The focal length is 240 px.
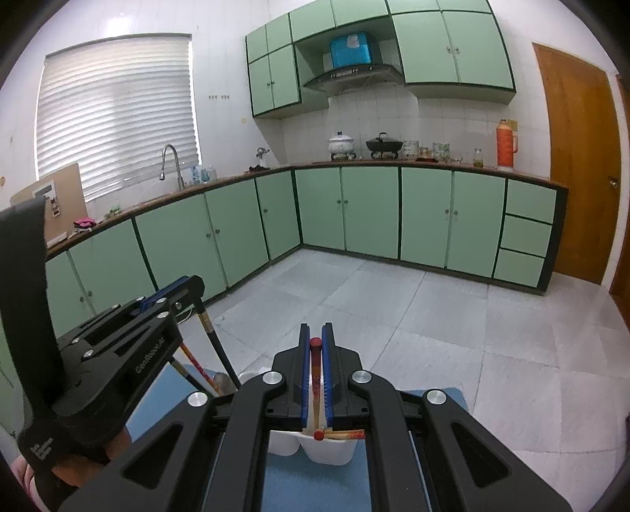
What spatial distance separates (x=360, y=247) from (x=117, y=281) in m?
1.756

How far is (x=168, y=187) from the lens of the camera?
1592 mm

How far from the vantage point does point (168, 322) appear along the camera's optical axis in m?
0.110

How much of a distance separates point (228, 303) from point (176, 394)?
4.083 feet

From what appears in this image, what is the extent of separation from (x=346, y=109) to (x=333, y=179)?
2.836ft

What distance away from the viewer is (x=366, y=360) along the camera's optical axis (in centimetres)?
103.1

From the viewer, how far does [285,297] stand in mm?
1579

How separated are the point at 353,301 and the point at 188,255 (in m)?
1.069

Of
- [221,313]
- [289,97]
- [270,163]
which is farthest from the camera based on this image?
[270,163]

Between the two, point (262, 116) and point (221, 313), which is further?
point (262, 116)

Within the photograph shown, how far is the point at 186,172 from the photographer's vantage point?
1700mm

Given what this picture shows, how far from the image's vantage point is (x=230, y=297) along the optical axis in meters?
1.641

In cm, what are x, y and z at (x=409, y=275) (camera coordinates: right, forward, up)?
(67.8, 165.1, -5.0)

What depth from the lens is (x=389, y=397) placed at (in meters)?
0.065

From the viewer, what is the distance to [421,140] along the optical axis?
5.617 ft

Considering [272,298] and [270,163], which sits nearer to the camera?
[272,298]

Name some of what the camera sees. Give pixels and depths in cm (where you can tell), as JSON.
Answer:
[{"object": "holder", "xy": [329, 453], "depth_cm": 21.9}, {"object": "blue mat", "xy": [315, 488]}]

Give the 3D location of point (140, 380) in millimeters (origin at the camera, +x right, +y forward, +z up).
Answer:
(-75, 75, -48)
